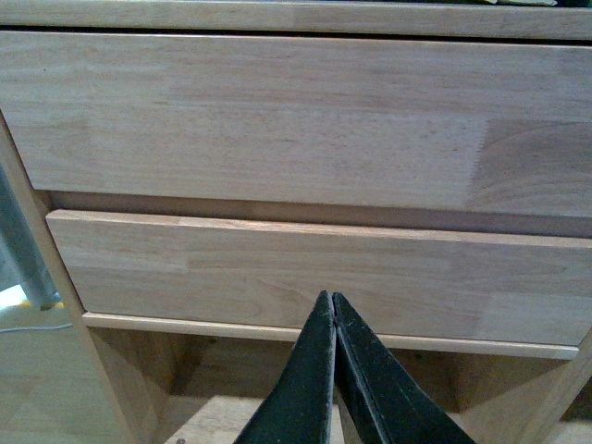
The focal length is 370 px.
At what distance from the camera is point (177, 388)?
2.307ft

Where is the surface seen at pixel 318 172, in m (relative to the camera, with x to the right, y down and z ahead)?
(0.019, -0.045, 0.303)

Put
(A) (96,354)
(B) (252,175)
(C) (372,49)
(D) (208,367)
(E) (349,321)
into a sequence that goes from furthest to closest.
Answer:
1. (D) (208,367)
2. (A) (96,354)
3. (B) (252,175)
4. (C) (372,49)
5. (E) (349,321)

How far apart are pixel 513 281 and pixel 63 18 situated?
42.9cm

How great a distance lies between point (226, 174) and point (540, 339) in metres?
0.372

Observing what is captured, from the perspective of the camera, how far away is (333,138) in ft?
0.940

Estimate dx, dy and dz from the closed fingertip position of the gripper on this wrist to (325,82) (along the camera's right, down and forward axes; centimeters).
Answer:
(1.2, -12.5, 16.2)

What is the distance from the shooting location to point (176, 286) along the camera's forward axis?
0.383 m

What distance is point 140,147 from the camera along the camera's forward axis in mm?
301

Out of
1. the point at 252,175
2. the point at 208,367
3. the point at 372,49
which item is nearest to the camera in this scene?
the point at 372,49

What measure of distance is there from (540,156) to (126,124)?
1.069 feet

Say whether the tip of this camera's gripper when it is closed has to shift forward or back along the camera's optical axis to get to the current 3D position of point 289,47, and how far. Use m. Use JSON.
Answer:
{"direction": "forward", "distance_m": 0.151}

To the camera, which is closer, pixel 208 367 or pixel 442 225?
pixel 442 225

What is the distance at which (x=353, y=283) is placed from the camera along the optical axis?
0.364 metres

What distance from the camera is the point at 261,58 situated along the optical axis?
0.258 m

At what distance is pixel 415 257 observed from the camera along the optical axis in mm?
342

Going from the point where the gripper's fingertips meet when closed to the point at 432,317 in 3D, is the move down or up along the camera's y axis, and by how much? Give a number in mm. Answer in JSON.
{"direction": "down", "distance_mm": 73}

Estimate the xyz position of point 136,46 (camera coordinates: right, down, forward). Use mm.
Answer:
(-113, -128, 259)

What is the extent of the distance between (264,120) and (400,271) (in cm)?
18.9

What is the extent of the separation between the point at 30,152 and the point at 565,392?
2.050ft

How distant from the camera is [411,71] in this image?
25.6 centimetres

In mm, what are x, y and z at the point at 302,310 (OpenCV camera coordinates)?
(7, 87, 389)

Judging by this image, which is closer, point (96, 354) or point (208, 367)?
point (96, 354)

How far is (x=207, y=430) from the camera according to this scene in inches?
25.08

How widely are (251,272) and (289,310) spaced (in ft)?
0.203

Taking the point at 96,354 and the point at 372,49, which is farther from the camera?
the point at 96,354

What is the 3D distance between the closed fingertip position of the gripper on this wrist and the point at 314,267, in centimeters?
25.5
